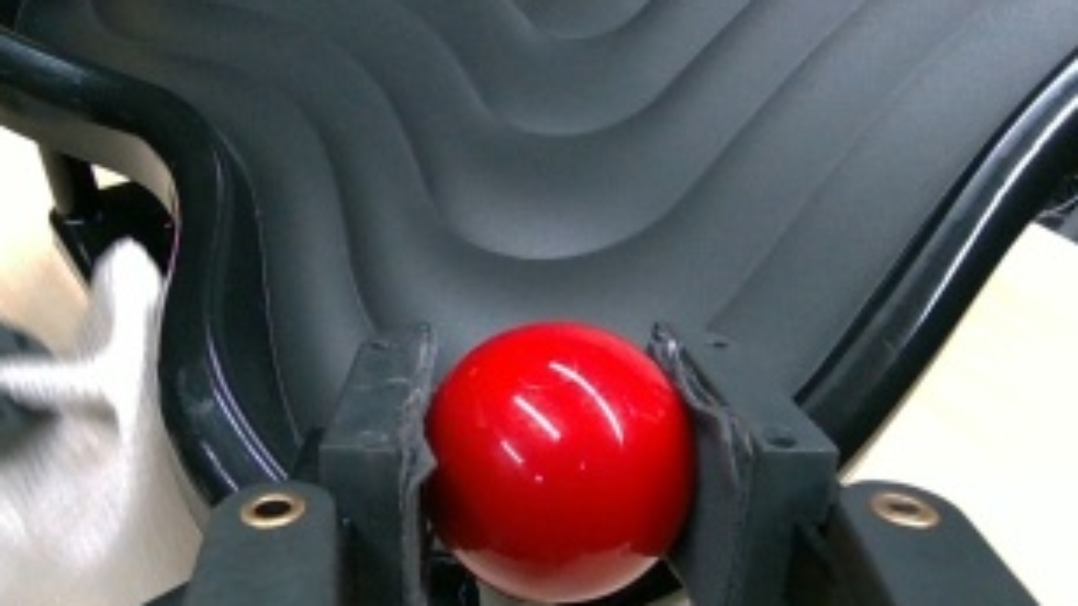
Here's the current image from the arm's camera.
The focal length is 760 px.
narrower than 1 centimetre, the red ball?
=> No
